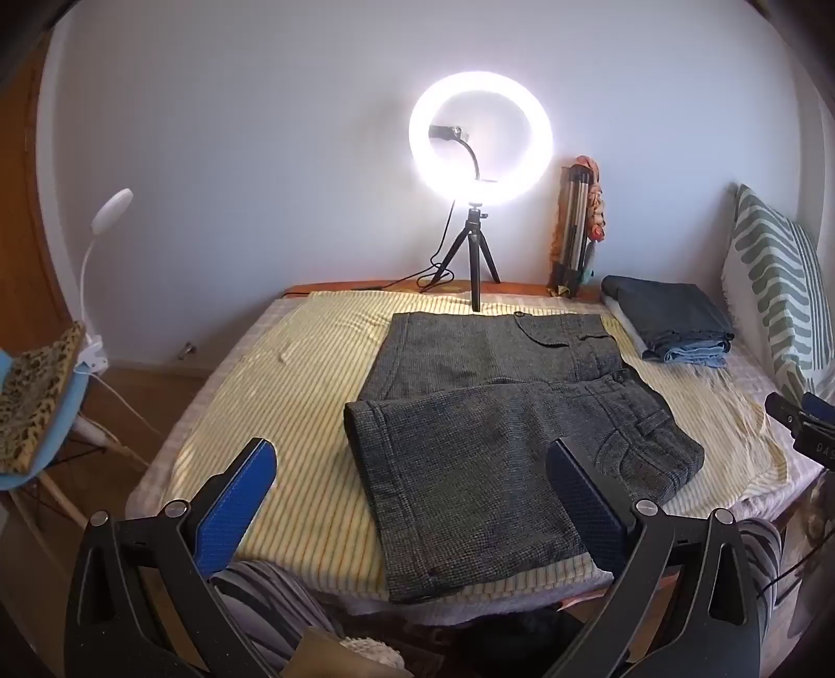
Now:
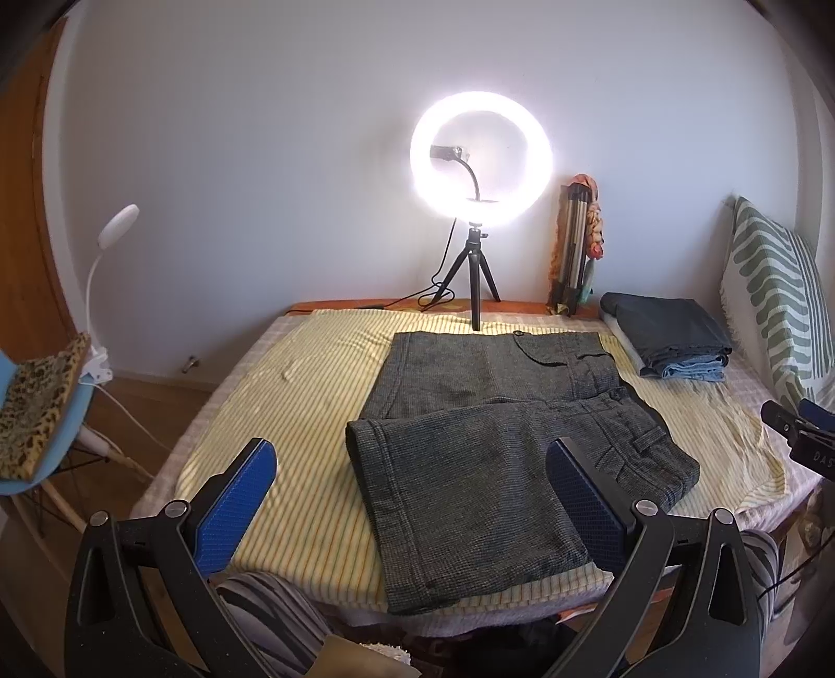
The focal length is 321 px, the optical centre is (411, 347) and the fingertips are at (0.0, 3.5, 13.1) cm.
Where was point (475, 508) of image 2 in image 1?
[477, 491]
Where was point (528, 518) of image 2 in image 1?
[532, 501]
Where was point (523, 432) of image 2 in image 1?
[525, 413]
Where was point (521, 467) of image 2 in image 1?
[524, 449]
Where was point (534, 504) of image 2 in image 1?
[538, 487]
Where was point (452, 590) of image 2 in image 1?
[455, 577]
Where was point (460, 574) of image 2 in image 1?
[463, 560]
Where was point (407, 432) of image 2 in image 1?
[407, 413]
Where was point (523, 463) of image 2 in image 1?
[526, 445]
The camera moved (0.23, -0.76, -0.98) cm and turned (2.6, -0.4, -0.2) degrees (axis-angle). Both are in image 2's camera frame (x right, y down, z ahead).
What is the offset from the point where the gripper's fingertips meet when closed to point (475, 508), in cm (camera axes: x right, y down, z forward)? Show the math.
In image 1: (477, 491)
Lens distortion: too large to triangulate
Estimated depth ~ 26.7 cm
Right of the camera ~ 5.9 cm
Down from the camera ~ 15.0 cm
From the fingertips = (right, down, depth) - fingertips = (5.9, 15.0, 26.7) - (0.0, 3.5, 13.1) = (5.9, 11.5, 13.6) cm
Would closing now pinch that exact spot? no
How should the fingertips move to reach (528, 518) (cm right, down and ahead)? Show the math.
In image 1: (532, 501)
Lens distortion: too large to triangulate
Estimated depth ~ 25.5 cm
Right of the camera ~ 10.9 cm
Down from the camera ~ 16.0 cm
From the fingertips = (right, down, depth) - fingertips = (10.9, 16.0, 25.5) - (0.0, 3.5, 13.1) = (10.9, 12.5, 12.4) cm
Would closing now pinch that exact spot? no
